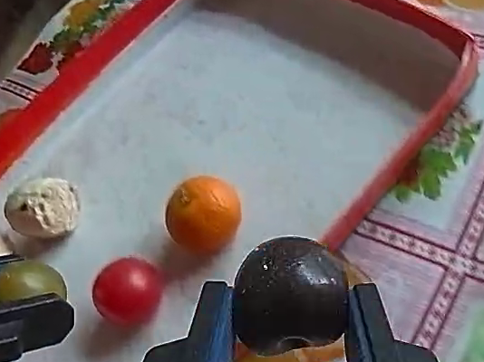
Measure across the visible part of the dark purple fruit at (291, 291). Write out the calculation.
Real size ≈ 2.6 cm
Endpoints: (291, 237), (291, 350)
Size in pixels = 350 − 237 = 113 px
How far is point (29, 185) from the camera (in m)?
0.276
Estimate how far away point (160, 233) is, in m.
0.275
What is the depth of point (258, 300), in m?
0.118
